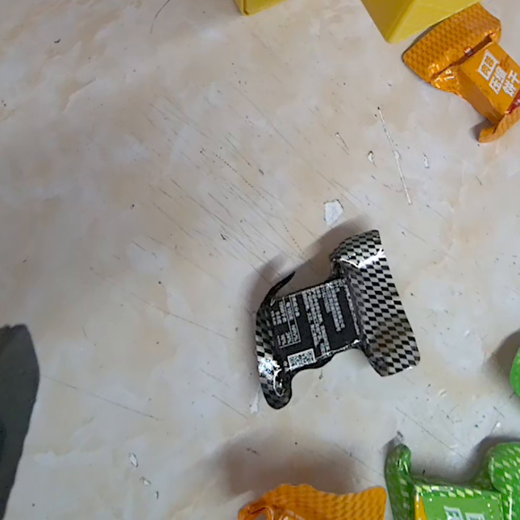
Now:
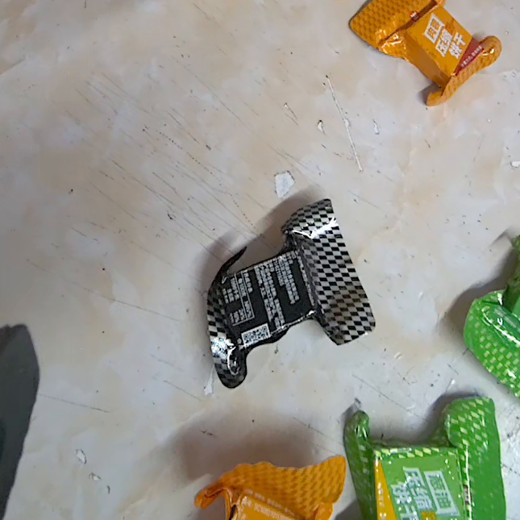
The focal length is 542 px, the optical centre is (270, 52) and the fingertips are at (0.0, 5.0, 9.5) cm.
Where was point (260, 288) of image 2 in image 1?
[307, 313]
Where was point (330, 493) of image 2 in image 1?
out of view
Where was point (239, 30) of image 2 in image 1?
[294, 59]
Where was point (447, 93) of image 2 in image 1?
[499, 130]
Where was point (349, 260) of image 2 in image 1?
[395, 292]
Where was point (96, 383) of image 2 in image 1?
[149, 391]
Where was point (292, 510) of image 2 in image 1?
out of view
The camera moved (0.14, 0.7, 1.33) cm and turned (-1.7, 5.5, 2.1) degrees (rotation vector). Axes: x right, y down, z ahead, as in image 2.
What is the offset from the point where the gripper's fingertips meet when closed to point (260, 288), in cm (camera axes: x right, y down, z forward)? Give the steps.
In image 1: (307, 313)
Lens distortion: small
Corrected for the turn = (307, 313) rotated by (1.7, -5.5, -2.1) degrees = (264, 292)
Shift in x = 264 - 260 = 4 px, too small to triangulate
Depth by eye ~ 26.9 cm
Right of the camera ~ -0.5 cm
Down from the camera ~ 11.0 cm
Offset = (right, down, depth) - fingertips = (-0.5, 11.0, 26.9) - (0.0, 5.0, 9.5) = (-0.5, 6.0, 17.4) cm
Is that point where the fingertips would close? no
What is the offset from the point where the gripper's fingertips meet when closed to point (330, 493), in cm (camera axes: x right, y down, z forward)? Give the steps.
In image 1: out of view, so can't triangulate
Depth by eye ~ 23.9 cm
Right of the camera ~ 2.6 cm
Down from the camera ~ 18.3 cm
Offset = (right, down, depth) - fingertips = (2.6, 18.3, 23.9) - (0.0, 5.0, 9.5) = (2.6, 13.3, 14.4) cm
Is that point where the fingertips would close? no
